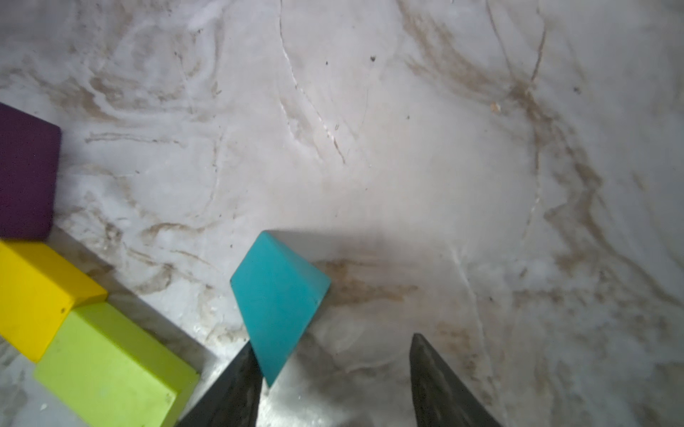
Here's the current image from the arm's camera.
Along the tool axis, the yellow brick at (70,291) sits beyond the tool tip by 1.6 centimetres.
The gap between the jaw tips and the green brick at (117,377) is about 9.1 centimetres.
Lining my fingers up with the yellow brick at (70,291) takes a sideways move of 11.8 centimetres to the left.
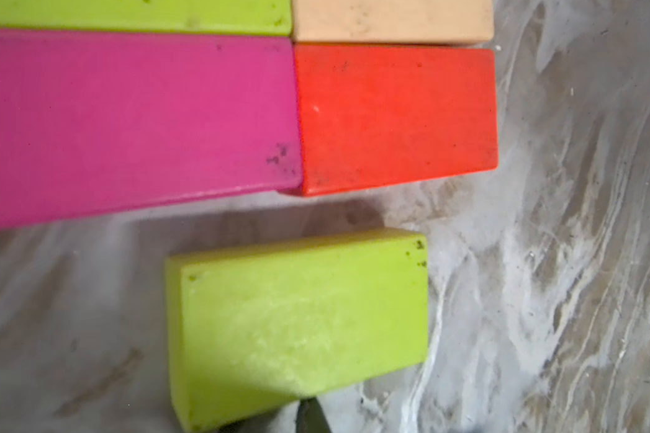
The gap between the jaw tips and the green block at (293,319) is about 2.6 centimetres.
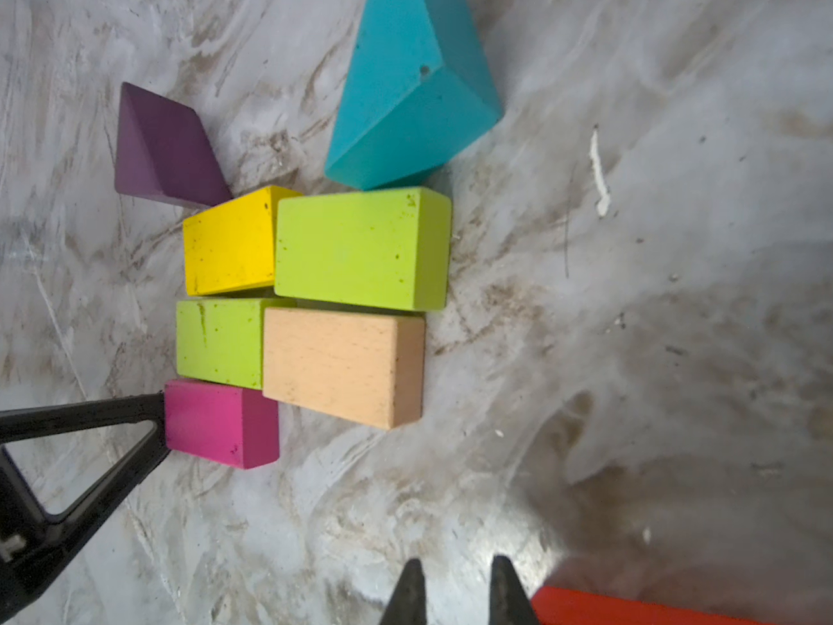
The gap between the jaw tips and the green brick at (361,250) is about 8.2 centimetres.
